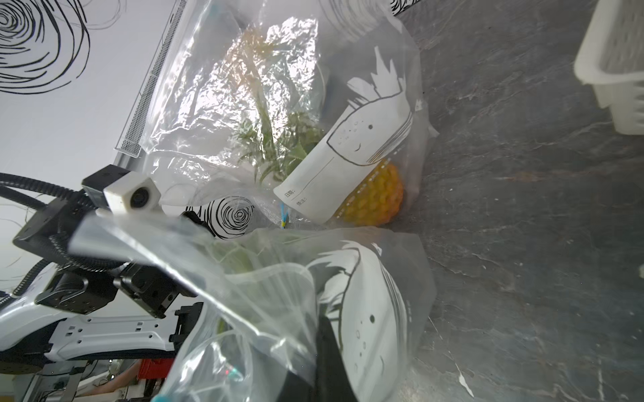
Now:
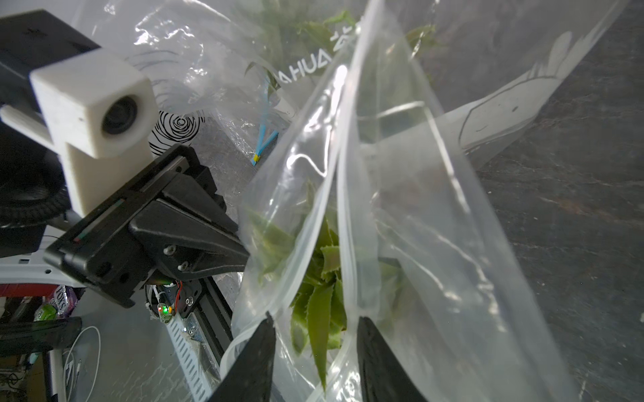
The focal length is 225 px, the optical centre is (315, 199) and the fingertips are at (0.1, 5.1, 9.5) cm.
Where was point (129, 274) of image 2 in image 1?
[158, 292]
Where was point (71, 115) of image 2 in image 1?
[117, 202]
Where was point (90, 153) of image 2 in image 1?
[126, 217]
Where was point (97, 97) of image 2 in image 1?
[126, 191]
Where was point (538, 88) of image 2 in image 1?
[375, 109]
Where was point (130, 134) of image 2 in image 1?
[147, 206]
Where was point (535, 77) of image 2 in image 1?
[362, 105]
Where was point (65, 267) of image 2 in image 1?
[124, 287]
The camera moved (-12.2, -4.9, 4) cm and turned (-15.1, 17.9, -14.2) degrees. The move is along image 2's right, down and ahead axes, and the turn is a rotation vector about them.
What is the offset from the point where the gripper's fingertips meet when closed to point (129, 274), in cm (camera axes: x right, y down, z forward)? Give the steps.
Match in image 1: (158, 292)
Lens distortion: small
Without the rotation = (158, 292) rotated by (15.1, -17.9, 14.2) degrees = (17, 187)
Disparity in x = 17 - 129 = -112 px
Pixels from centre = 17 - 315 = -298 px
Depth = (focal length * move right - pixels from centre * move ahead) / disparity = (225 * (-12.2) - (-298) * 4) / (-112) = (-2745 - (-1192)) / (-112) = -1553 / (-112) = 13.9 cm
Right of the camera: about -11.5 cm
Down from the camera: about 4.3 cm
Offset = (right, down, depth) - fingertips = (-11.5, 4.3, 13.9) - (0.1, 5.1, 9.5) = (-11.6, -0.8, 4.4) cm
If I closed now, would that point be between the fingertips? no
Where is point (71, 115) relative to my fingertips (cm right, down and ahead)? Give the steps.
Match in image 1: (117, 202)
Lens distortion: small
Without the rotation = (117, 202) rotated by (15.1, -17.9, 14.2) degrees = (-73, 37)
Disparity in x = -73 - 71 = -144 px
Pixels from centre = -73 - 315 = -388 px
Depth = (focal length * move right - pixels from centre * move ahead) / disparity = (225 * (-12.2) - (-388) * 4) / (-144) = (-2745 - (-1552)) / (-144) = -1193 / (-144) = 8.3 cm
Right of the camera: about -9.0 cm
Down from the camera: about -2.9 cm
Offset = (right, down, depth) - fingertips = (-9.0, -2.9, 8.3) - (0.1, 5.1, 9.5) = (-9.1, -8.0, -1.2) cm
If I closed now, would that point be between the fingertips? no
